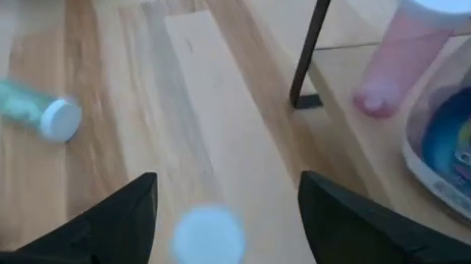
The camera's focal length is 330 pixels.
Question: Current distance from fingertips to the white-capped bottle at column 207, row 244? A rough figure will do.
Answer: around 2 centimeters

